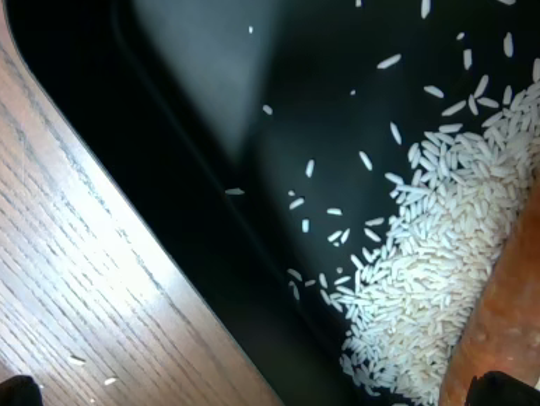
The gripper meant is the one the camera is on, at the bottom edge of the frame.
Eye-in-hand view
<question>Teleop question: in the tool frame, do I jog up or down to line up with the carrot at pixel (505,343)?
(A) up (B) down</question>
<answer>B</answer>
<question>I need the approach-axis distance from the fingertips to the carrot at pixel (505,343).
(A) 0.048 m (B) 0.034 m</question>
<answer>A</answer>
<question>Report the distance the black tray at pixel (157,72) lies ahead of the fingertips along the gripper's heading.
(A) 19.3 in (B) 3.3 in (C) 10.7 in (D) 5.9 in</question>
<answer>B</answer>
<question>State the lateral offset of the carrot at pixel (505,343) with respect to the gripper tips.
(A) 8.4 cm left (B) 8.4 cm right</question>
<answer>B</answer>
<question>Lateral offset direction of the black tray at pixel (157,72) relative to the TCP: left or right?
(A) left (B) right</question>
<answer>A</answer>
